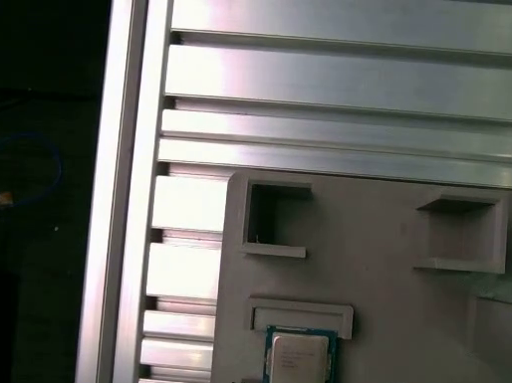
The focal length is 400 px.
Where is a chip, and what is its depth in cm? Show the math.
Location: (299, 353)
Edges: (265, 359), (333, 365)
Apparent size = √((333 − 265)² + (365 − 359)²) = 68 px
Real size ≈ 3.6 cm
Depth = focal length × real size / apparent size = 400 × 3.6 / 68 = 21.2 cm
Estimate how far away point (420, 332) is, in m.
0.221
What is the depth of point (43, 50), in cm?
111.4
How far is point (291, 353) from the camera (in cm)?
20.8
